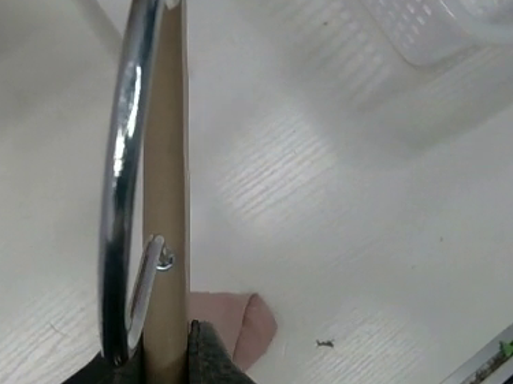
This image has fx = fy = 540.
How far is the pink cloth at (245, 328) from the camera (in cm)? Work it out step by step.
Physical span ≈ 5.3 cm
Endpoints: (211, 293), (266, 349)
Span in pixels = √((266 − 211)² + (349 − 293)²) = 78 px
Distance from the camera = focal length × physical span / span in pixels = 540 × 5.3 / 78 = 36.7 cm
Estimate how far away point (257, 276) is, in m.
0.371
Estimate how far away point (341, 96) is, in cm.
39.5
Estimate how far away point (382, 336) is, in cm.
37.3
